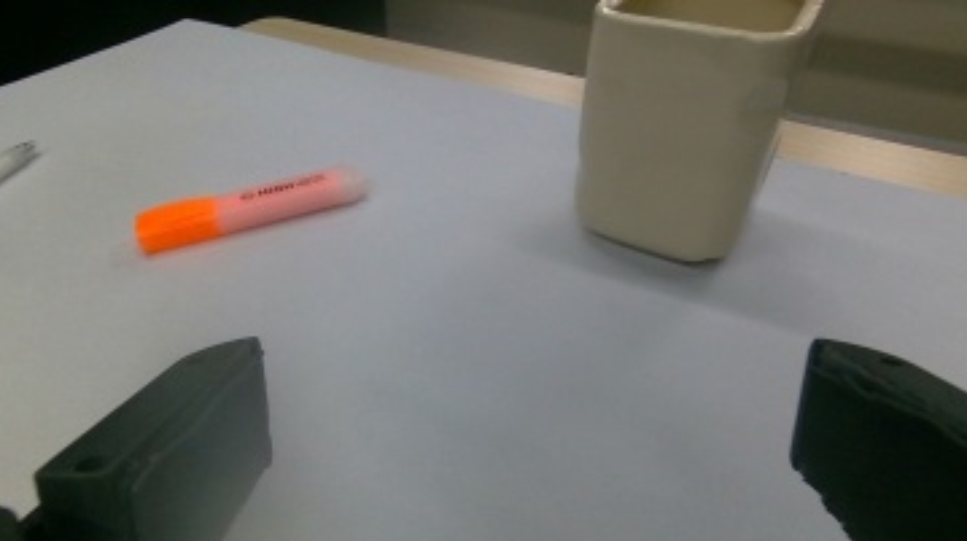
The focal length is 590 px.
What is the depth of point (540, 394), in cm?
22.8
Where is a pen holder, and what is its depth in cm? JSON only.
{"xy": [696, 60], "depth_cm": 21.8}
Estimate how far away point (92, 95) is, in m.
0.447
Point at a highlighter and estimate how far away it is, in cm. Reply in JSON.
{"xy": [181, 222], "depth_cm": 29.8}
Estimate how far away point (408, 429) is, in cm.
21.7
